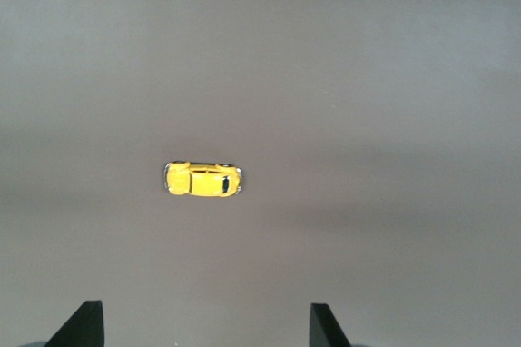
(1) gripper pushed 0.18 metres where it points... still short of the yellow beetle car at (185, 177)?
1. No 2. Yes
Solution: 2. Yes
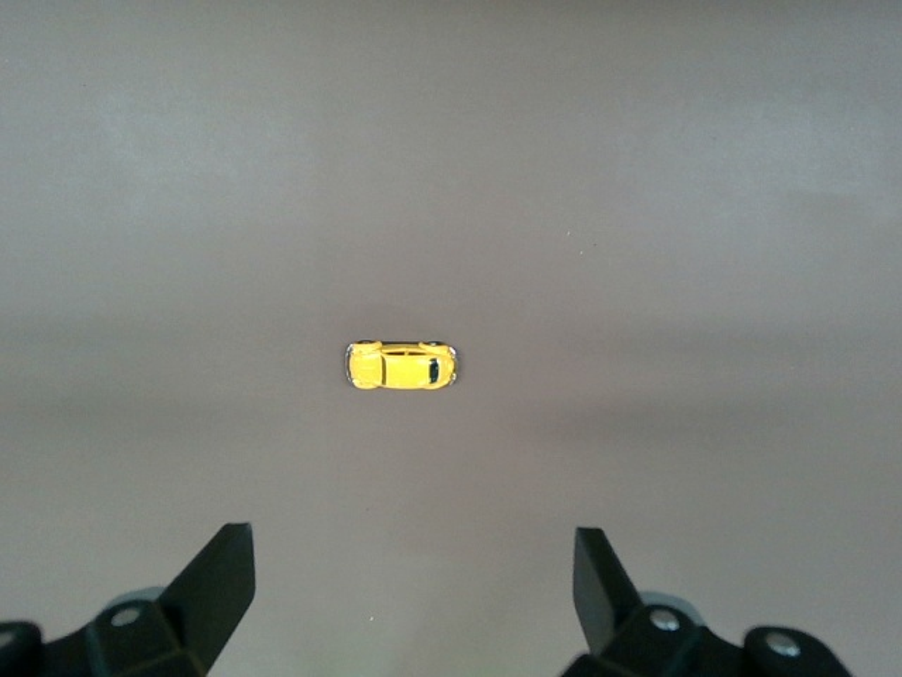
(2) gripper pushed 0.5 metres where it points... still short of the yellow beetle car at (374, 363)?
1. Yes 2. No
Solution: 2. No
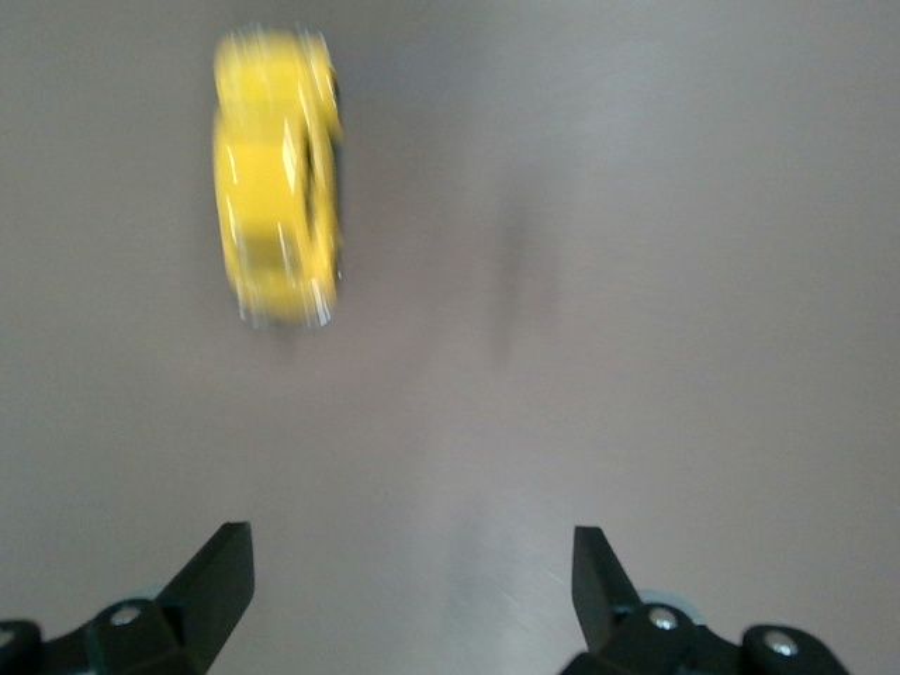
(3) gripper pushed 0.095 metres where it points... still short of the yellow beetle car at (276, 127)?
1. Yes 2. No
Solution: 2. No
